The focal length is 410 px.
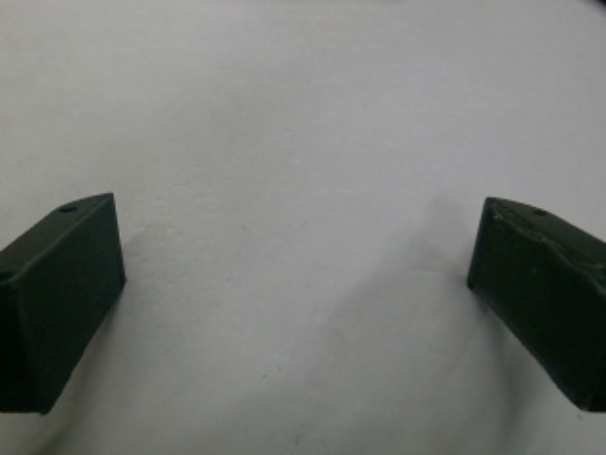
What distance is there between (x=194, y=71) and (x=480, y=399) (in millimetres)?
118

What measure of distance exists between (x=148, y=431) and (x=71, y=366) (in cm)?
2.5

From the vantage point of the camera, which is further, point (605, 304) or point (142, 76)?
point (142, 76)

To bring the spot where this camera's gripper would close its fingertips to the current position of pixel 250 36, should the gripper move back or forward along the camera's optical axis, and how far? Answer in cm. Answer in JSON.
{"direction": "forward", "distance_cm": 2.7}

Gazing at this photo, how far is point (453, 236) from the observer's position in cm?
11.1

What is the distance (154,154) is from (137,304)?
42 mm

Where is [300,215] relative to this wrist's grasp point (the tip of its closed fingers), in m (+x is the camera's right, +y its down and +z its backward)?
(0.003, 0.001, -0.001)

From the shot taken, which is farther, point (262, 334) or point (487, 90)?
point (487, 90)

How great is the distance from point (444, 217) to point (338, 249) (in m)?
0.031

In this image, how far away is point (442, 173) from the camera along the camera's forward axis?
11.9 centimetres

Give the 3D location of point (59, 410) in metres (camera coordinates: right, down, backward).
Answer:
(-0.052, 0.039, -0.083)

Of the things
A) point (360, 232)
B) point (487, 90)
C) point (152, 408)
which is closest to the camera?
point (152, 408)

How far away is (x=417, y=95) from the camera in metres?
0.131

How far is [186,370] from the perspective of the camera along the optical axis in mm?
89

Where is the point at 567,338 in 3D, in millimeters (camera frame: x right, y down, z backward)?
(40, 17, -65)

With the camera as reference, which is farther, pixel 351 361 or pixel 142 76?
pixel 142 76

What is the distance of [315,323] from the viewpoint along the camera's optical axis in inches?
3.81

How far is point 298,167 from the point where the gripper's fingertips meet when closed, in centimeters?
1.4

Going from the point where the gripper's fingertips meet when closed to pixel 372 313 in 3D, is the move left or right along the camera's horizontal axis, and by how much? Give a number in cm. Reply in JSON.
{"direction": "right", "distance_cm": 2.0}

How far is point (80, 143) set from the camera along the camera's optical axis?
0.111 m

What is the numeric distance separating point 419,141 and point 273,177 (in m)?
0.045

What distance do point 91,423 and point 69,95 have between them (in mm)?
92

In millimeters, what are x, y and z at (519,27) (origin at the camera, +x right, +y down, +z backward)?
(76, -70, -149)

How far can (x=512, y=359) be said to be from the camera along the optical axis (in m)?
0.098

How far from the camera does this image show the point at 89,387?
86 mm

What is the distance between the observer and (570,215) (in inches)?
4.61

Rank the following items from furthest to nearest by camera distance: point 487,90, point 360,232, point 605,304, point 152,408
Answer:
point 487,90
point 360,232
point 152,408
point 605,304
